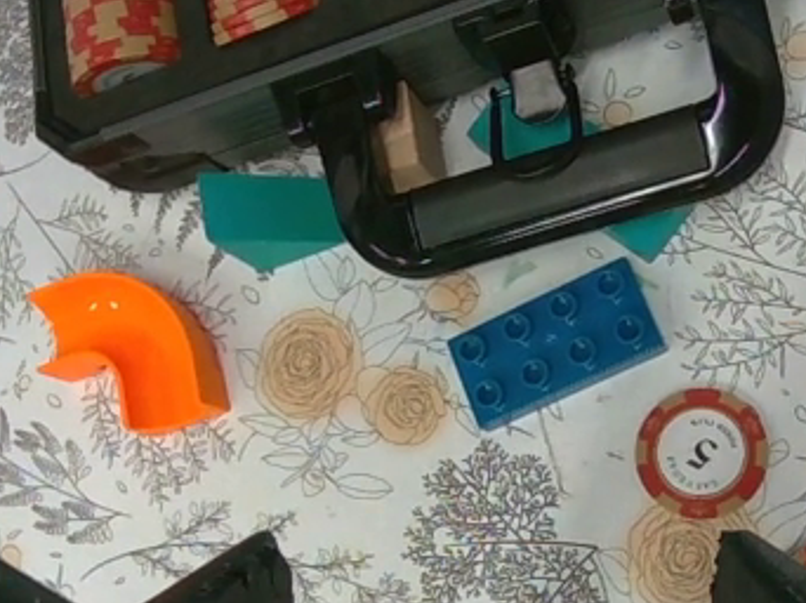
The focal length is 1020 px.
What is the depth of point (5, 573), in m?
0.382
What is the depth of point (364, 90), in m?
0.311
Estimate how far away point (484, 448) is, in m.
0.331
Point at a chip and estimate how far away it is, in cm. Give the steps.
Position in the image: (701, 436)
Opposite edges: (637, 454), (767, 454)
Apparent span = 767 - 637 = 130 px
True span ≈ 3.9 cm
Depth = focal length · true span / apparent span = 1020 · 3.9 / 130 = 30.6 cm
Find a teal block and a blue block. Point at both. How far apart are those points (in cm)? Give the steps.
Teal block: at (272, 217), depth ≈ 34.5 cm
Blue block: at (576, 335), depth ≈ 31.7 cm
Offset across the image ≈ 11.0 cm
Depth offset = 34.5 - 31.7 = 2.8 cm
Distance = √(offset across the image² + depth offset²) = √(11.0² + 2.8²) = 11.4 cm
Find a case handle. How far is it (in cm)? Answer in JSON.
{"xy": [661, 161], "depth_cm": 28.8}
